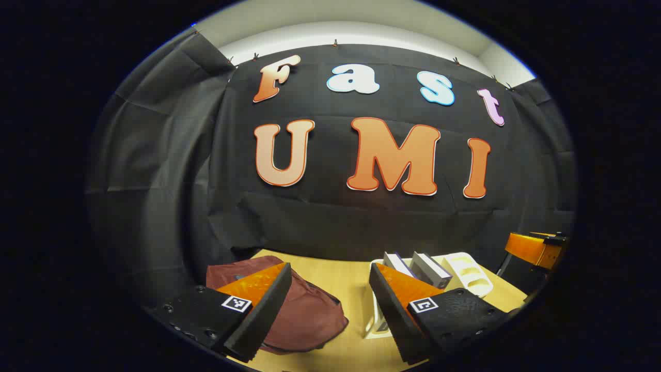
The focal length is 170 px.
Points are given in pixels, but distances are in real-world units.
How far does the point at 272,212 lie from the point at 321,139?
0.42m

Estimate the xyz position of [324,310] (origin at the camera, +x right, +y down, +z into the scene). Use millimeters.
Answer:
(-13, 346, 309)

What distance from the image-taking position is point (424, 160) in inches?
21.77

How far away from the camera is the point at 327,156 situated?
632 millimetres

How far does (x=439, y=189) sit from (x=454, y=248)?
359mm

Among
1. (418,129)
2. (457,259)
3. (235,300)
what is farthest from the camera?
(418,129)

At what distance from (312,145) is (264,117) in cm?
29.4

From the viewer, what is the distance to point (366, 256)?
69.5 cm

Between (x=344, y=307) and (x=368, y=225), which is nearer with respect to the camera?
(x=344, y=307)

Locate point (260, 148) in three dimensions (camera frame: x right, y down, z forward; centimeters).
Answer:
(-30.3, -20.7, 66.1)

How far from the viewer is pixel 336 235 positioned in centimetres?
68.9

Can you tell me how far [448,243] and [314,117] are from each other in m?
0.88

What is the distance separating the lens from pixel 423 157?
1.813 feet

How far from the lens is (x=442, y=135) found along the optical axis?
50.8cm

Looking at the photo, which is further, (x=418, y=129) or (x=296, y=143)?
(x=296, y=143)

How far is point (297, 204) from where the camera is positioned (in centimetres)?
68.0

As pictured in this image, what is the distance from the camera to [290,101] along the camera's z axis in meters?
0.63
